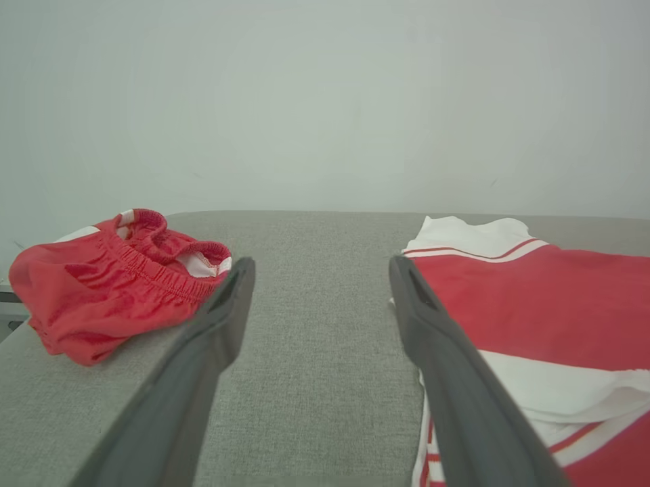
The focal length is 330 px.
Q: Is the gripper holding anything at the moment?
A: No, nothing
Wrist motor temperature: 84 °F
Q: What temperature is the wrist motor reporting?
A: 84 °F
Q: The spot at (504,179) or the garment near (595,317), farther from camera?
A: The spot at (504,179).
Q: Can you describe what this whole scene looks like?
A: Two red and white pieces of clothing lie on a grey, fabric-like surface in front of a plain pale wall. The one on the left is crumpled and has a gathered elastic band, while the one on the right is spread out and partly folded. Two dark gripper fingers reach in from the bottom, with an empty gap between them.
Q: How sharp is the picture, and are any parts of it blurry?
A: The background scene is fairly clear, but the nearest parts at the bottom look blurry.
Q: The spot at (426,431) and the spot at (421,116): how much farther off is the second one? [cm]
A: About 39.5 centimeters.
